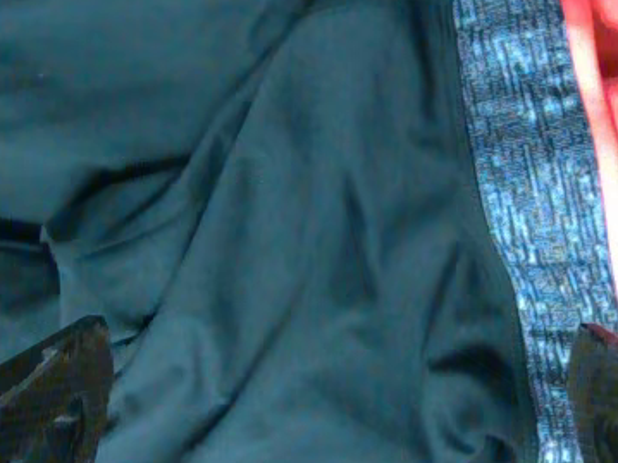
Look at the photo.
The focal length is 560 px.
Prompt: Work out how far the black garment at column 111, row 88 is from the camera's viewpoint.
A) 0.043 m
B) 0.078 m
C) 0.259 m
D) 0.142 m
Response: C

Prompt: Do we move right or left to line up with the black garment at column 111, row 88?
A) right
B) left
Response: B

